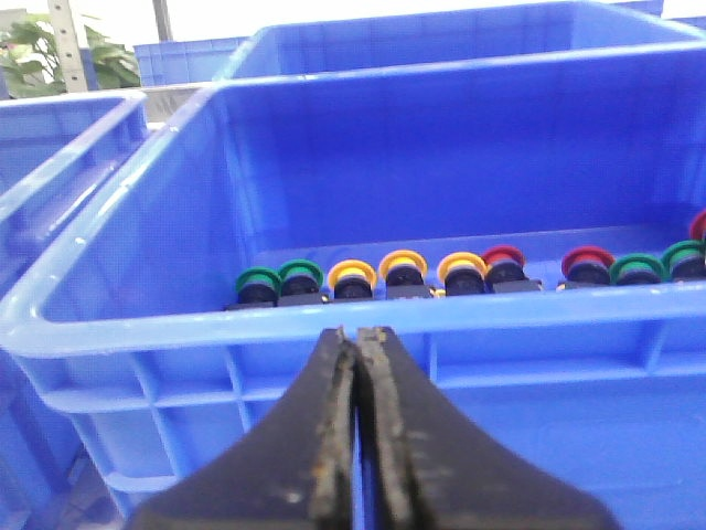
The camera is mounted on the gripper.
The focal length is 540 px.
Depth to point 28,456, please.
10.6 in

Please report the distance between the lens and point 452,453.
2.7 in

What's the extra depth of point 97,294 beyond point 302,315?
2.1 in

